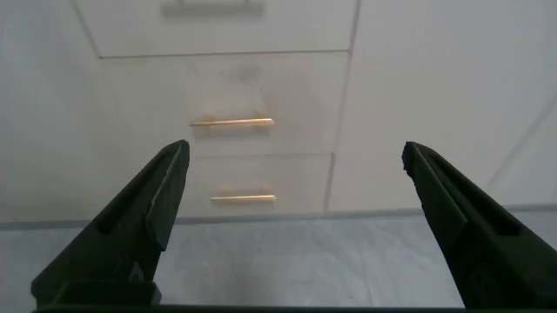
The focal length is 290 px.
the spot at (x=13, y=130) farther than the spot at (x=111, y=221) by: 0.453 m.
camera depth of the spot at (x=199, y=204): 0.735 m.
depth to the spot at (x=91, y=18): 0.393 m.
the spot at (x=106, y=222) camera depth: 0.082 m.
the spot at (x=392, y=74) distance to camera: 0.481 m.
